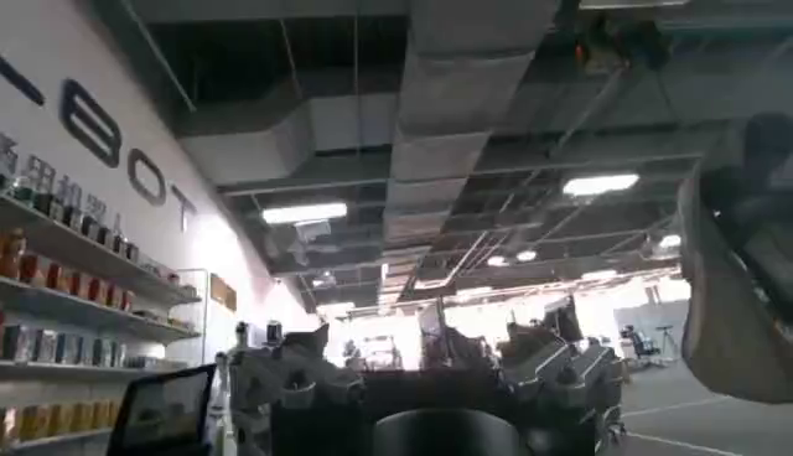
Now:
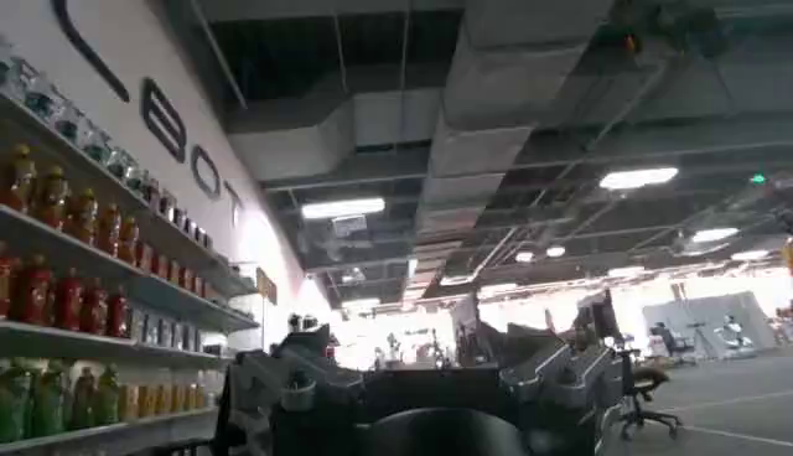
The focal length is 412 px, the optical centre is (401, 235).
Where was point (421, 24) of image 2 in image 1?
[379, 28]
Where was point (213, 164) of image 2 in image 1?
[157, 167]
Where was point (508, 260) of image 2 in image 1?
[481, 264]
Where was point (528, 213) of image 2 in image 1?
[496, 219]
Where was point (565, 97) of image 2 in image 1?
[523, 104]
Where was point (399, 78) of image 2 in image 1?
[353, 83]
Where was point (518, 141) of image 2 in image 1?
[476, 147]
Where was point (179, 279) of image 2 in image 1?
[89, 291]
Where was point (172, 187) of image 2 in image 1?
[100, 193]
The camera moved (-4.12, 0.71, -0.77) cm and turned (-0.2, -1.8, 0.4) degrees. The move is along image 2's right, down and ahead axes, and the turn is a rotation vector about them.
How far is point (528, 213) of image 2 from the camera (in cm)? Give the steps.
Match in image 1: (496, 219)
Lens distortion: small
Corrected for the turn = (496, 219) rotated by (0.2, 1.8, -0.4) degrees = (510, 217)
Shift in x = 510 - 528 = -18 px
Pixels from centre = 510 - 401 = 109 px
Depth = (focal length * move right - pixels from centre * move ahead) / shift = (412 * (-4.12) - 109 * (-0.77)) / (-18) = (-1697.44 - (-83.93)) / (-18) = -1613.51 / (-18) = 89.6 cm
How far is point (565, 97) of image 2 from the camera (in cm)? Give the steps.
Match in image 1: (523, 104)
Lens distortion: small
Corrected for the turn = (523, 104) rotated by (0.2, 1.8, -0.4) degrees = (536, 100)
Shift in x = 536 - 565 = -29 px
Pixels from centre = 536 - 401 = 135 px
Depth = (focal length * move right - pixels from centre * move ahead) / shift = (412 * (-4.12) - 135 * (-0.77)) / (-29) = (-1697.44 - (-103.95)) / (-29) = -1593.49 / (-29) = 54.9 cm
